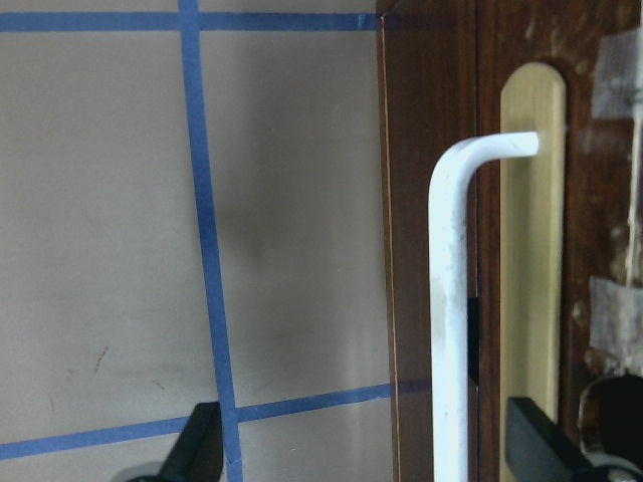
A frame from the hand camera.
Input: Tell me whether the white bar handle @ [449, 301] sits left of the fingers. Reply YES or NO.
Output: NO
